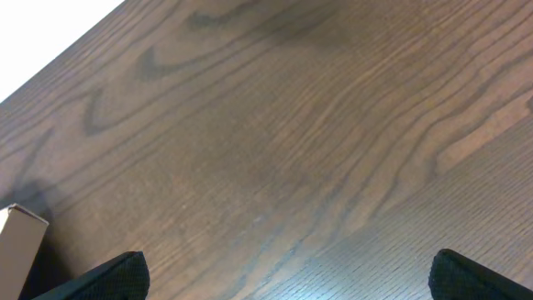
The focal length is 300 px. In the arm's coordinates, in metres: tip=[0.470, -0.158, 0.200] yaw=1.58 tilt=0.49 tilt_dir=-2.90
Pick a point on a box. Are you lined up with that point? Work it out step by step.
Box: pixel (21, 227)
Going straight down, the gripper lands at: (313, 208)
Offset right in the picture ≈ -0.297 m
Offset up in the picture ≈ -0.022 m
Picture right, in the arm's axes = (cos(yaw), sin(yaw)) = (cos(1.58), sin(1.58)) = (-0.009, 1.000)
Picture up, in the arm's axes = (-sin(yaw), cos(yaw)) = (-1.000, -0.009)
Move = offset right · picture right + offset up · picture up = -0.297 · (-0.009, 1.000) + (-0.022) · (-1.000, -0.009) = (0.025, -0.297) m
New position = tip + move = (0.470, -0.158) + (0.025, -0.297) = (0.495, -0.455) m
Length of the move = √(0.025² + (-0.297)²) = 0.298 m
Lined up (within 0.02 m)? 0.298 ≥ 0.02, so no
